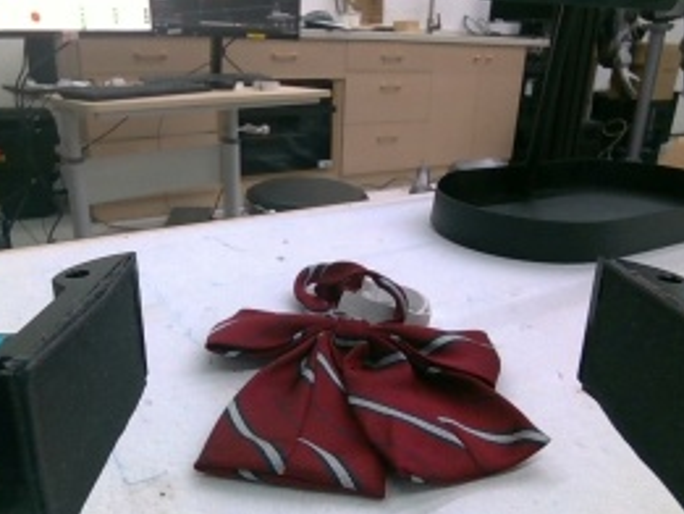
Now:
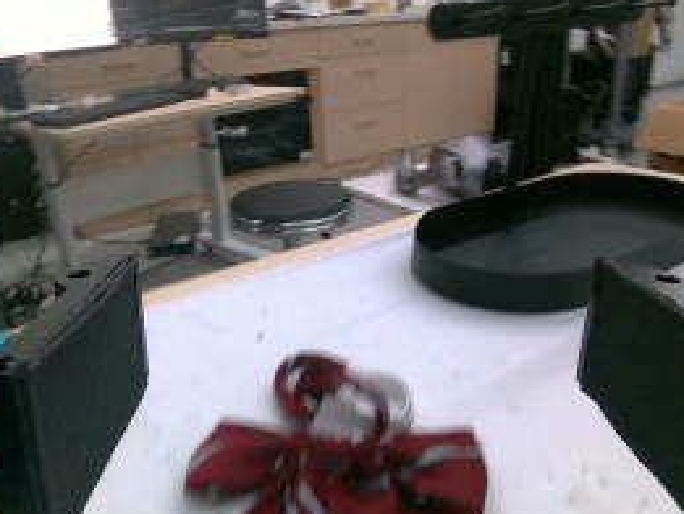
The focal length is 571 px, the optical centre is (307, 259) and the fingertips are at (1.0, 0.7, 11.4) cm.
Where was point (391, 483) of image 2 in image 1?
[406, 359]
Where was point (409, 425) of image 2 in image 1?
[425, 320]
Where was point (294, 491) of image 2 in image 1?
[311, 360]
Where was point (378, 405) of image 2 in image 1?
[398, 298]
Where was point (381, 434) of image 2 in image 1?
[398, 323]
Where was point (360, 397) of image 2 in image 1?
[380, 290]
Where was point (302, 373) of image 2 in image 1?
[324, 273]
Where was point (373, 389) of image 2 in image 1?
[393, 287]
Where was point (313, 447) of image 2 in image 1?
[331, 327]
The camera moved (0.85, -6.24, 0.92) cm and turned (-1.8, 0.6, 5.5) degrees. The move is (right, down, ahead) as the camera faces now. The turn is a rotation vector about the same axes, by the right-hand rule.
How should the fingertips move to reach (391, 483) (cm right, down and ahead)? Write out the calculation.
In image 1: (406, 359)
Lens distortion: small
Without the rotation = (406, 359) rotated by (1.8, -0.6, -5.5) degrees = (408, 331)
Shift in y = 331 - 483 = -152 px
Pixels from centre = 331 - 259 = 72 px
Depth = (focal length * move down - pixels from centre * move ahead) / shift = (571 * (-6.24) - 72 * 0.92) / (-152) = (-3563.04 - 66.24) / (-152) = -3629.28 / (-152) = 23.9 cm
Right of the camera = (x - centre x) * depth / focal length = (391 - 307) * 23.9 / 571 = 3.5 cm
Down from the camera = (y - centre y) * depth / focal length = (483 - 259) * 23.9 / 571 = 9.4 cm
From the fingertips = (right, down, depth) - fingertips = (3.5, 9.4, 23.9) - (1.0, 0.7, 11.4) = (2.5, 8.7, 12.5) cm
If I closed now, would that point be between the fingertips? no
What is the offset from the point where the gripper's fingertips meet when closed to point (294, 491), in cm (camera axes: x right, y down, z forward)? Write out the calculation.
In image 1: (311, 360)
Lens distortion: small
Without the rotation = (311, 360) rotated by (1.8, -0.6, -5.5) degrees = (314, 341)
Shift in y = 341 - 491 = -150 px
Pixels from centre = 341 - 259 = 82 px
Depth = (focal length * move down - pixels from centre * move ahead) / shift = (571 * (-6.24) - 82 * 0.92) / (-150) = (-3563.04 - 75.44) / (-150) = -3638.48 / (-150) = 24.3 cm
Right of the camera = (x - centre x) * depth / focal length = (294 - 307) * 24.3 / 571 = -0.6 cm
Down from the camera = (y - centre y) * depth / focal length = (491 - 259) * 24.3 / 571 = 9.9 cm
From the fingertips = (right, down, depth) - fingertips = (-0.6, 9.9, 24.3) - (1.0, 0.7, 11.4) = (-1.6, 9.2, 12.9) cm
If I closed now, would that point be between the fingertips? no
